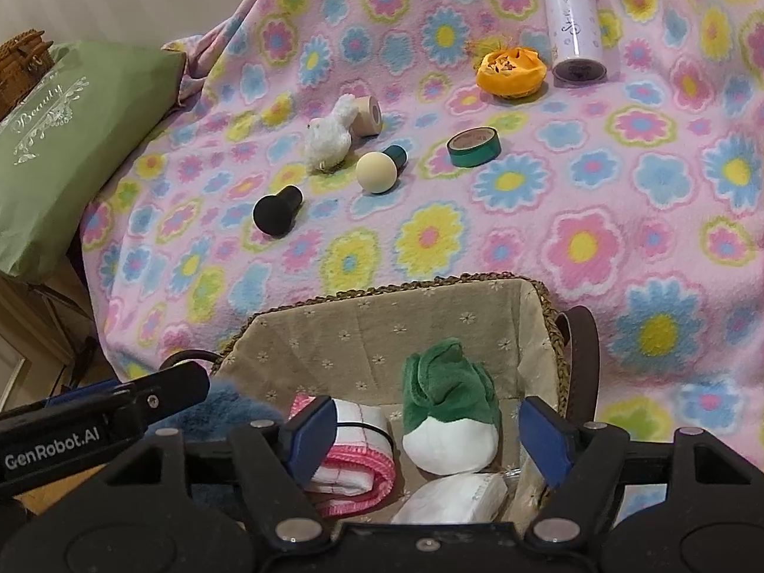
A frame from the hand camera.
When the green plush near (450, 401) is pulled away from the white plush toy, which side of the green plush goes last, right or left?
a: left
b: right
a
If the white plush toy should be pushed toward the green plush, do the fingers go on its right or left side in the camera image?
a: right
b: left
b
Would a student be correct in claiming the camera is closer to the white plush toy than to the green plush?
a: yes
b: no
b
